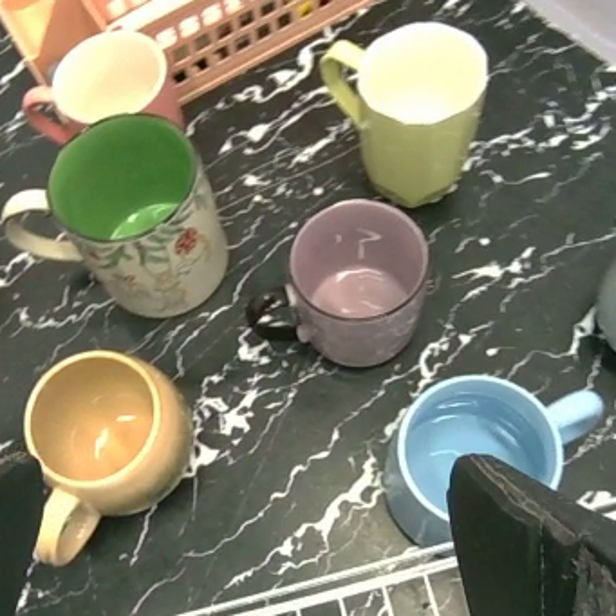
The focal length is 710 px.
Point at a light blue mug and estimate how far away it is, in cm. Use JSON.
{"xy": [470, 414], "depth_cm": 46.4}
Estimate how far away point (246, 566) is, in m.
0.473
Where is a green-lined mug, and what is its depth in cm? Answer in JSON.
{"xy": [129, 197], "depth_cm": 53.5}
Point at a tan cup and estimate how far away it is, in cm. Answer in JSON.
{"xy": [109, 420], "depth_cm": 49.0}
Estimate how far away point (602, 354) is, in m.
0.496
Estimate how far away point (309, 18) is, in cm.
61.2
